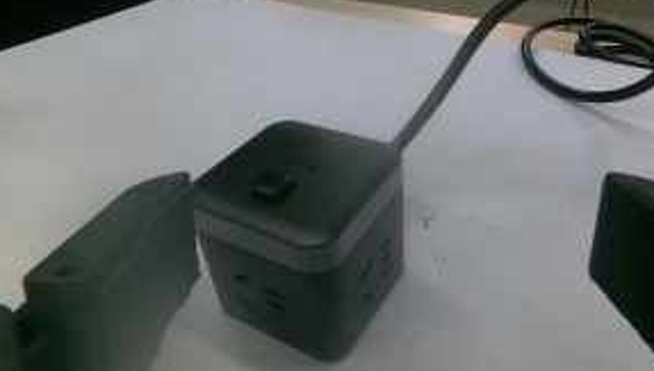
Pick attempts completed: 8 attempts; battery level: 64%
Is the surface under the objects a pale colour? Yes, the surface is pale.
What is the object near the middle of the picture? It is a dark cube-shaped power strip with sockets on its sides.
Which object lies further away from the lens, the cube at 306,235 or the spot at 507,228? spot at 507,228
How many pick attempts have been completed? 8 attempts
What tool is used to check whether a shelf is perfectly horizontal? A spirit level
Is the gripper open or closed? The gripper is open.
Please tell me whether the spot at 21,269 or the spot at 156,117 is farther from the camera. spot at 156,117
